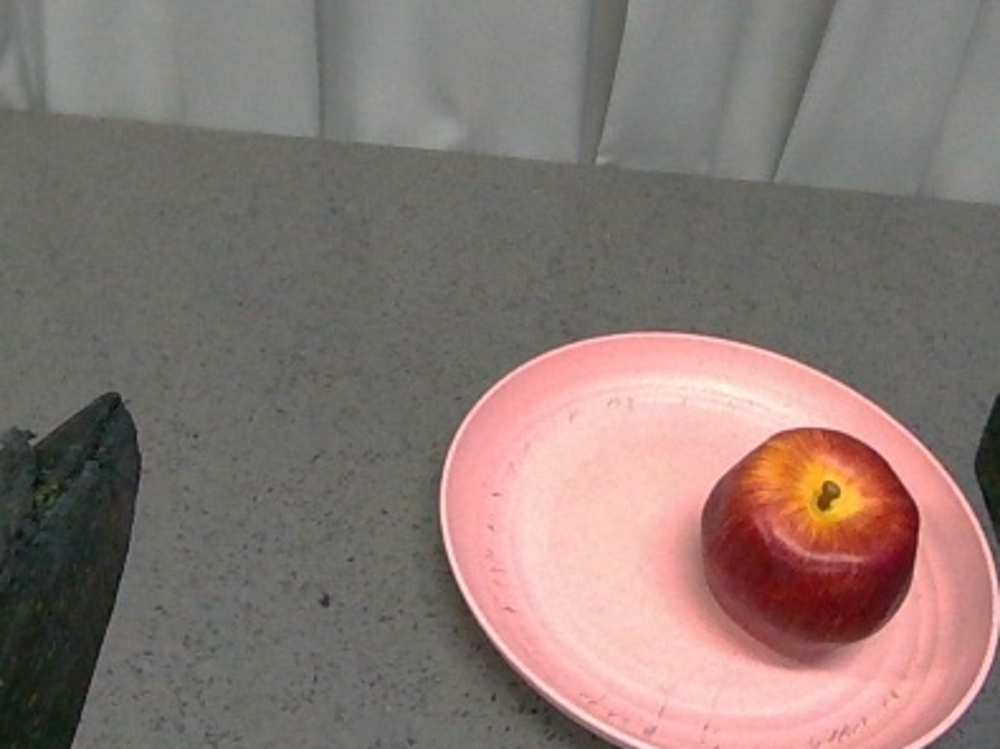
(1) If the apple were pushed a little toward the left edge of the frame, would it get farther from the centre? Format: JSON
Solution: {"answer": "no"}
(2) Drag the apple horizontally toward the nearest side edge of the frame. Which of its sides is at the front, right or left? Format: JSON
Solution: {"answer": "right"}
